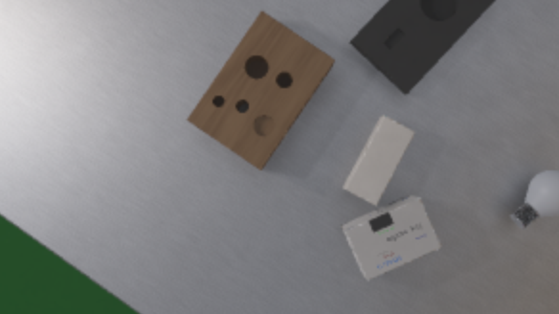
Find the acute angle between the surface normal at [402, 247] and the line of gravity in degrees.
0
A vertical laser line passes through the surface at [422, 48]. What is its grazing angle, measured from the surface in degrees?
90
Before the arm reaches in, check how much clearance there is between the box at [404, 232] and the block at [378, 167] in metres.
0.006
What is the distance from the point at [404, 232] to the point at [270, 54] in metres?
0.183
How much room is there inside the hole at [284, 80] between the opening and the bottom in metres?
0.024
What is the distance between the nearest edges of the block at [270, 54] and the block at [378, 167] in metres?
0.060
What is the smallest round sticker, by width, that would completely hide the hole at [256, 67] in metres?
0.020
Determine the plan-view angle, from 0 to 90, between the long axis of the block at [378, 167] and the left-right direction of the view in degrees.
62
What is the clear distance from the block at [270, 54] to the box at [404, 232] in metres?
0.085
